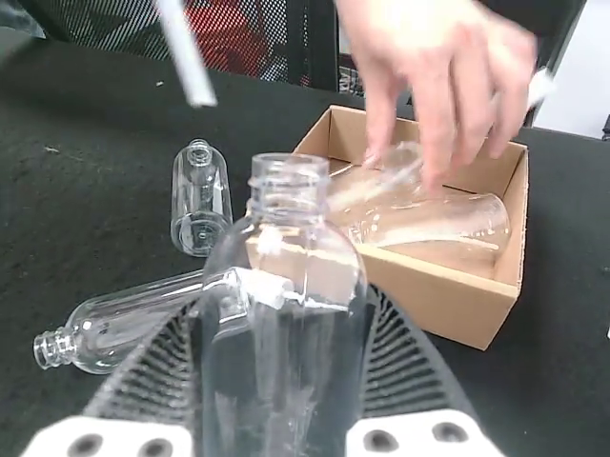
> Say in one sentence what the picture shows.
A robot-style gripper's view of clear, empty bottles on a dark table, with a hand reaching into an open cardboard box that holds more of them.
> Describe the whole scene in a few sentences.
A gripper with ridged dark fingers and white parts is at the bottom of the view, with a clear, uncapped bottle upright in front of it. Two more clear bottles lie on a dark surface to the left, while a person's hand reaches into an open brown cardboard box holding clear bottles. Behind the table is some black mesh with something red showing through it.
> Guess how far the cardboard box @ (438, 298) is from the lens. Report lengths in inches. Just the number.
9.7
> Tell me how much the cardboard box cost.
I can't tell the box's price from the photo.
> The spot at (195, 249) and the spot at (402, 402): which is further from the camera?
spot at (195, 249)
